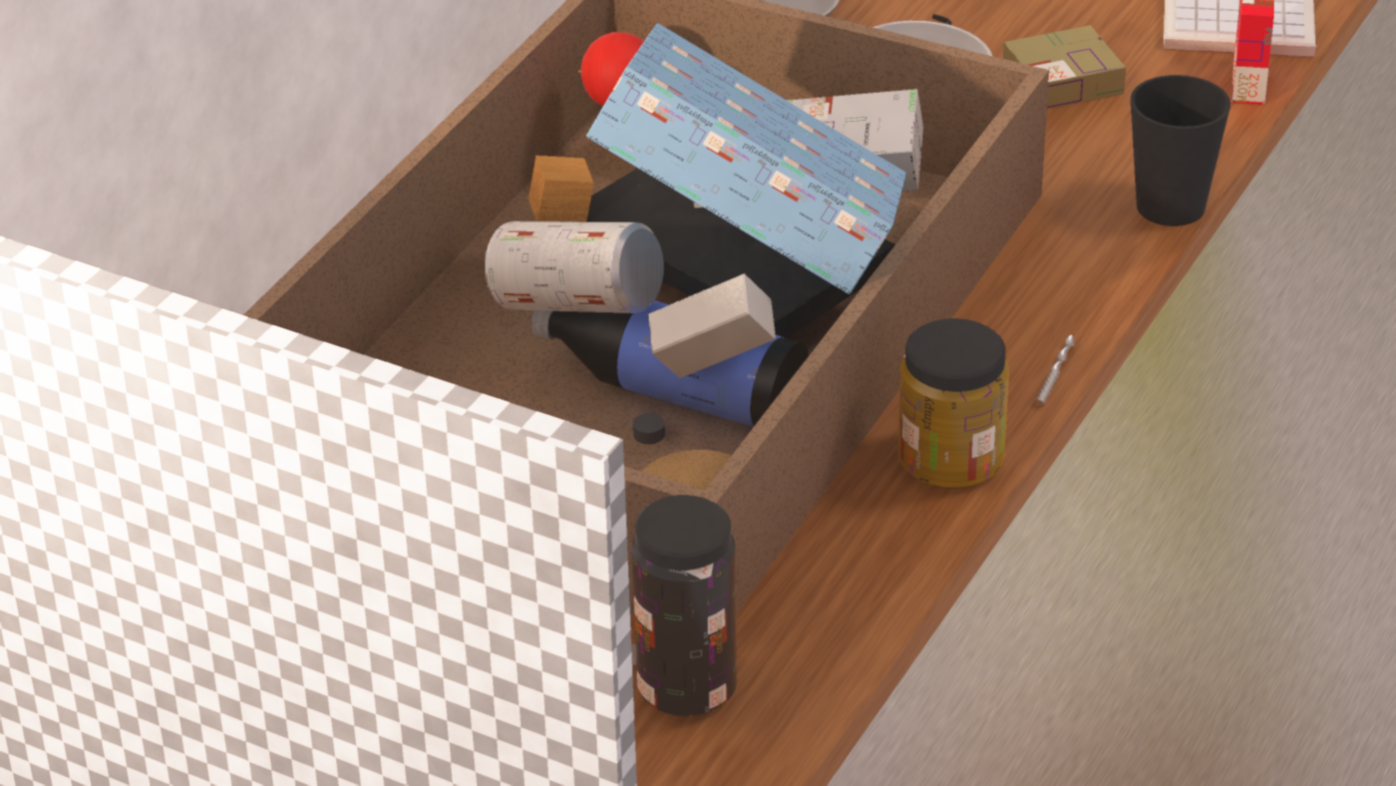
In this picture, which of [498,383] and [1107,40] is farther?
[1107,40]

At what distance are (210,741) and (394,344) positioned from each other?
58.8 centimetres

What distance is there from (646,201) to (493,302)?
14.4 cm

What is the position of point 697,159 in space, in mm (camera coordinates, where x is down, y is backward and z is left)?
(-167, -2232, 0)

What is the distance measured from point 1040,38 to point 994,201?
0.30 metres

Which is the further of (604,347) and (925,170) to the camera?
(925,170)

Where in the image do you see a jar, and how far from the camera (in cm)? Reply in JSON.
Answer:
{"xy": [684, 605], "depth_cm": 200.9}

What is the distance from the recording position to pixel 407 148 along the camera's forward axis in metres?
2.94

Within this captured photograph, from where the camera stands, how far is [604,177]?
258.2 centimetres

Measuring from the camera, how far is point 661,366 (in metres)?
2.30

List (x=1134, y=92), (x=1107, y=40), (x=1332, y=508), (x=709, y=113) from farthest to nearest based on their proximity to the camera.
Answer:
(x=1332, y=508)
(x=1107, y=40)
(x=1134, y=92)
(x=709, y=113)

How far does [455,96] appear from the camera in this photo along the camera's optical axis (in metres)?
3.00

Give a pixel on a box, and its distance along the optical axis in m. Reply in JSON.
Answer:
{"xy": [1071, 65], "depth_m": 2.660}

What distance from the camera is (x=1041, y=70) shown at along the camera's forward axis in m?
2.48

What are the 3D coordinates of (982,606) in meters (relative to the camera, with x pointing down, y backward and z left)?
(0.225, -3.277, -0.299)

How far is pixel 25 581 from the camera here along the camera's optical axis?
187.4cm

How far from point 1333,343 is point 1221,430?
0.22m

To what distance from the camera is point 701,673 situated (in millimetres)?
2048

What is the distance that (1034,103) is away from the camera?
2470 mm
